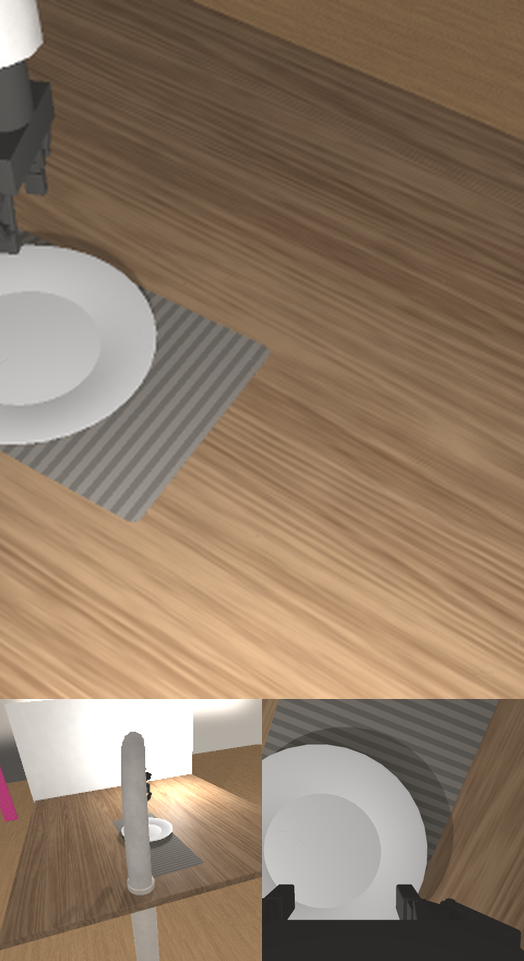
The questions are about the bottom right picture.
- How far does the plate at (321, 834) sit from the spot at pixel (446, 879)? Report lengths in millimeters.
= 158
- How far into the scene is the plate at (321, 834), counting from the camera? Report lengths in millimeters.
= 254
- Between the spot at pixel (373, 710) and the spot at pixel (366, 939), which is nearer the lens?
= spot at pixel (366, 939)
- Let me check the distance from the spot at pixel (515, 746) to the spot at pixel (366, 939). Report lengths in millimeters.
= 283
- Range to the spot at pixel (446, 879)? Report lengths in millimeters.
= 285
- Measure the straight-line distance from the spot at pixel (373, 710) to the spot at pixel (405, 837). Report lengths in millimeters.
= 142
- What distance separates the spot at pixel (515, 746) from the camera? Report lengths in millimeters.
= 275
